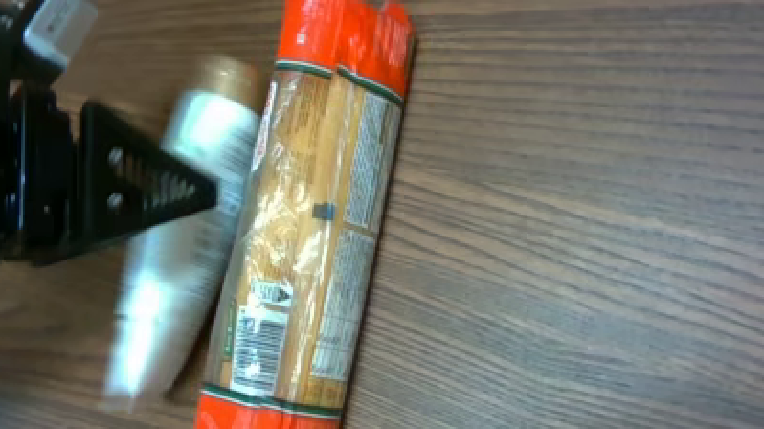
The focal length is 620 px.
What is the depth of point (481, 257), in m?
0.342
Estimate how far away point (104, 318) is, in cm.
43.2
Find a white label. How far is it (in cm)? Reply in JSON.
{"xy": [357, 246], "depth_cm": 34.5}
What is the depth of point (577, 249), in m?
0.323
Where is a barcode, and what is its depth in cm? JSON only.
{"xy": [259, 322], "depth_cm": 32.2}
